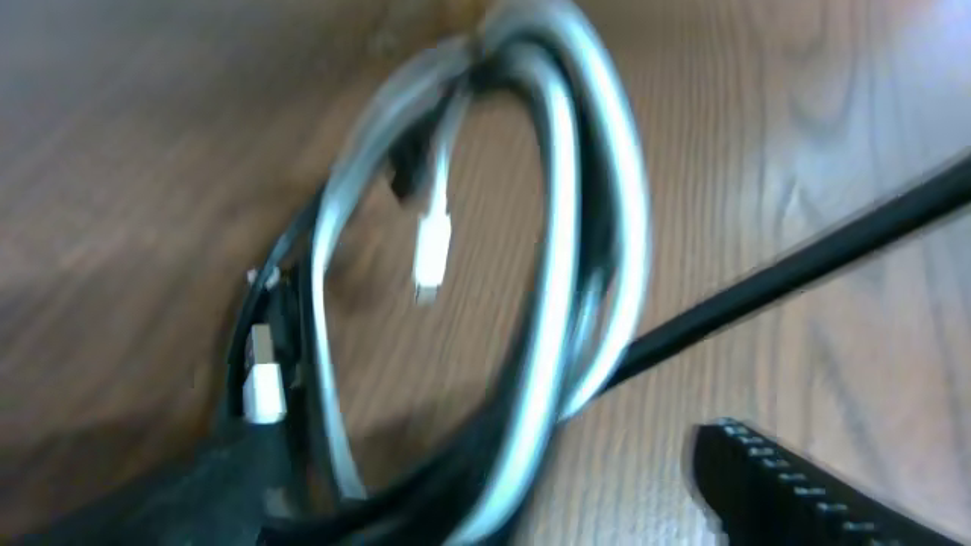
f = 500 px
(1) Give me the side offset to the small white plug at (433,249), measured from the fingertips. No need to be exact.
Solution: Left by 21 mm
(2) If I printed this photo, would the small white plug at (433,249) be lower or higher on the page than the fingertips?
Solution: Higher
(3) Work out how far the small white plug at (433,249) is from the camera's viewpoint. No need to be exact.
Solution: Approx. 189 mm
